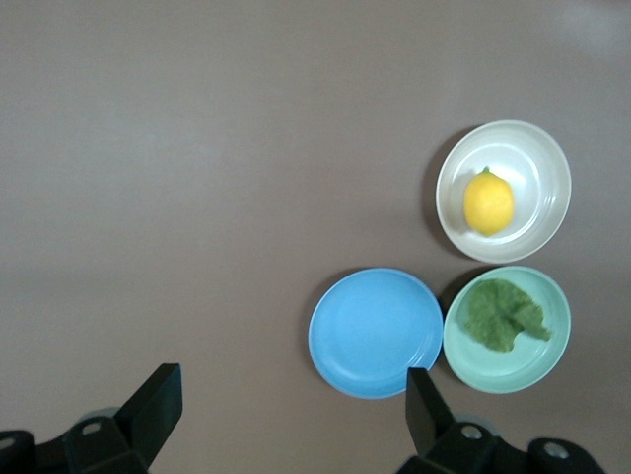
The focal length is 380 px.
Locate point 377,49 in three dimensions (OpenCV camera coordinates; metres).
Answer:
(0.080, -0.260, 0.518)

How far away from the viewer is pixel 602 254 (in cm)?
58.1

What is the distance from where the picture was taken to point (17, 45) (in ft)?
1.595

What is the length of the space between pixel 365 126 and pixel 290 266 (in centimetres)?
22.3

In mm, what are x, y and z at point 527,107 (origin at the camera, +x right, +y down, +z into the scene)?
(299, -191, 542)

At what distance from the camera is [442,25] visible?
20.41 inches

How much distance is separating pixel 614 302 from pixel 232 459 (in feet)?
2.120

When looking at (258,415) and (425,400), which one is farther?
(258,415)

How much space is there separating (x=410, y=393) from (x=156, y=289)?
482 millimetres

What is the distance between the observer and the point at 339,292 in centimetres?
55.1

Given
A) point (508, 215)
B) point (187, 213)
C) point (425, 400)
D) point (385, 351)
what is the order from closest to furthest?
point (425, 400) < point (508, 215) < point (187, 213) < point (385, 351)

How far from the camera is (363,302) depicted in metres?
0.560

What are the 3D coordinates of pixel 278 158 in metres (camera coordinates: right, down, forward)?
(-0.056, -0.115, 0.530)

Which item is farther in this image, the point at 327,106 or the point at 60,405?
the point at 60,405

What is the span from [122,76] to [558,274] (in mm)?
686

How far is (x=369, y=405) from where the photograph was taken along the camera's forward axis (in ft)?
1.941

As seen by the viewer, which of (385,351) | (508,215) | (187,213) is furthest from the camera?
(385,351)

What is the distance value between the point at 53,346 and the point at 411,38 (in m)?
0.666

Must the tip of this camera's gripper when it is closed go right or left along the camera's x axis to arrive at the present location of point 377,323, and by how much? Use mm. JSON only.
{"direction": "right", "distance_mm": 97}

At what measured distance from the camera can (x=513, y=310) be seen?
57.4cm

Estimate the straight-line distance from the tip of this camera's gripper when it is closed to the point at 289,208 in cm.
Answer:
39.3

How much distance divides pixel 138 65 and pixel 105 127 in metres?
0.094

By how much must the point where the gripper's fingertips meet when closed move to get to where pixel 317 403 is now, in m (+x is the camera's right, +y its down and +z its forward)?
(0.009, 0.187, 0.421)

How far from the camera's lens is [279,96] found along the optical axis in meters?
0.518

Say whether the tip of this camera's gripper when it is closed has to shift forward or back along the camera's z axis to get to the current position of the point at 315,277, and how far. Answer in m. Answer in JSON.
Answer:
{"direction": "forward", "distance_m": 0.393}

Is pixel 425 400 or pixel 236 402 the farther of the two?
pixel 236 402

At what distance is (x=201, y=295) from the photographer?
21.67 inches
